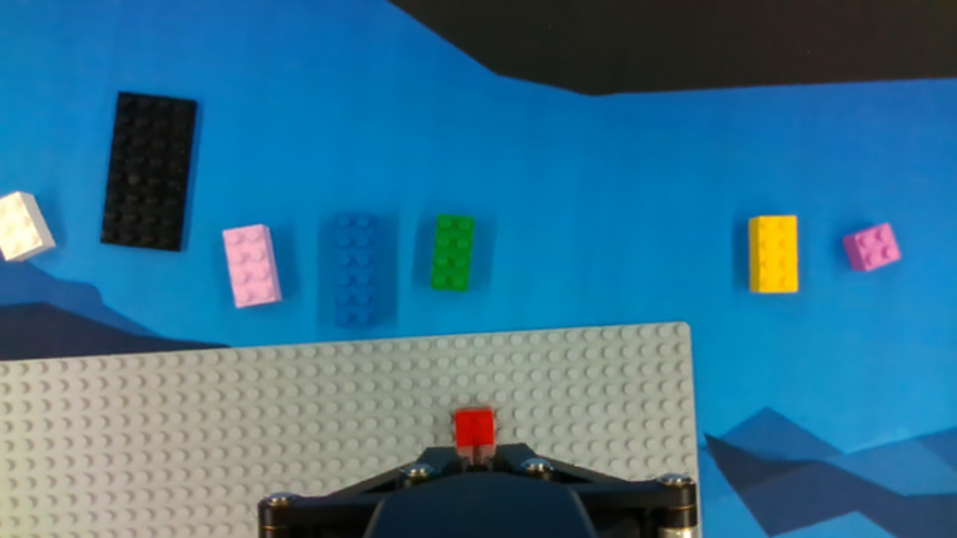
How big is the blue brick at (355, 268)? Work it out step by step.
Actual size: about 4.9 cm
Opposite edges: (355, 214), (355, 328)
Size in the image = 328 - 214 = 114 px
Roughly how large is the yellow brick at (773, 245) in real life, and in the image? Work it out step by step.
Actual size: about 3.2 cm
Opposite edges: (773, 217), (773, 292)
Size in the image = 292 - 217 = 75 px
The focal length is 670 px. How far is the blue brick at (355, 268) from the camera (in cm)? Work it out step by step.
Distance from the camera = focal length * actual size / size in the image = 670 * 4.9 / 114 = 28.8 cm
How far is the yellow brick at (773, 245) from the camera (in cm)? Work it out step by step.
Distance from the camera = focal length * actual size / size in the image = 670 * 3.2 / 75 = 28.6 cm
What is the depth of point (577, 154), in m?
0.297
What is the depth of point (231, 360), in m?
0.288
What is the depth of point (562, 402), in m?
0.293
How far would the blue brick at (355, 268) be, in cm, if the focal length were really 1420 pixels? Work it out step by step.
Distance from the camera = focal length * actual size / size in the image = 1420 * 4.9 / 114 = 61.0 cm
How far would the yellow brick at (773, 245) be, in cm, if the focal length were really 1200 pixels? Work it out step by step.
Distance from the camera = focal length * actual size / size in the image = 1200 * 3.2 / 75 = 51.2 cm
